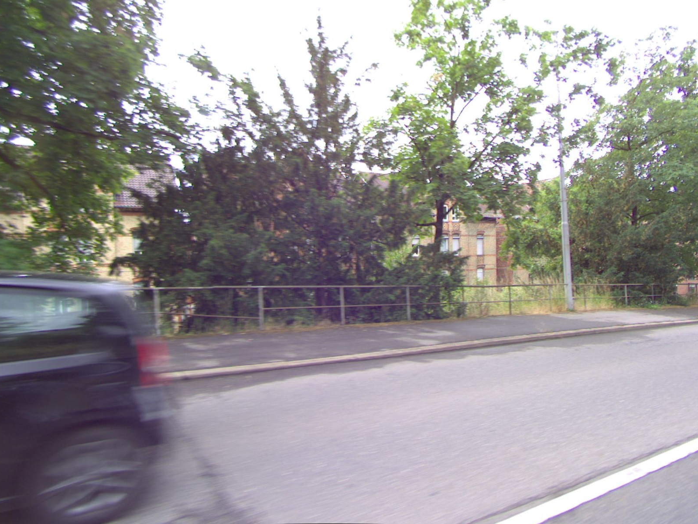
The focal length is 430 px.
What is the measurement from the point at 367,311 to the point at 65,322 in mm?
9960

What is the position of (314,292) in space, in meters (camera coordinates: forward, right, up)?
(12.07, -0.97, -0.82)

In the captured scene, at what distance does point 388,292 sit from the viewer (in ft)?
34.9

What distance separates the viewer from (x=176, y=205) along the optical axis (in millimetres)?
9777

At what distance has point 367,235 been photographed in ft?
36.3

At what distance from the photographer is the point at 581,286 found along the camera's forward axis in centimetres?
1566

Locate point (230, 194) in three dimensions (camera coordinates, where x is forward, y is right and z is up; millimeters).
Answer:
(10098, -2819, 1533)

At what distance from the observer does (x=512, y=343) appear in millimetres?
9036

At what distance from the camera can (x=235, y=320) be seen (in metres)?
3.08

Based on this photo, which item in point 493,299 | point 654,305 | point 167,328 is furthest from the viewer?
point 654,305

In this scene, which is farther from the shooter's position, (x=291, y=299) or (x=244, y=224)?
(x=291, y=299)

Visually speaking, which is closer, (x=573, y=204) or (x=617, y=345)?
(x=617, y=345)

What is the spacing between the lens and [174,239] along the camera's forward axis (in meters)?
9.49

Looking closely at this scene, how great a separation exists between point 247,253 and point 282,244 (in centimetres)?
98

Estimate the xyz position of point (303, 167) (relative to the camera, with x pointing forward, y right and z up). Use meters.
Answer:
(11.14, -1.19, 2.36)

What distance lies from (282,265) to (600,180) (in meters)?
14.8

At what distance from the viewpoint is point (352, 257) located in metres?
12.9

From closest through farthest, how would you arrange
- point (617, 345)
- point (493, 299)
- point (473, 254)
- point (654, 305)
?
point (617, 345), point (493, 299), point (654, 305), point (473, 254)

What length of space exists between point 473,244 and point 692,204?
2557cm

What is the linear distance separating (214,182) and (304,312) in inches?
153

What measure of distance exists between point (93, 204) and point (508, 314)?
12707 millimetres

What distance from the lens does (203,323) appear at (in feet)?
10.7

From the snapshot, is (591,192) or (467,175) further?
(591,192)
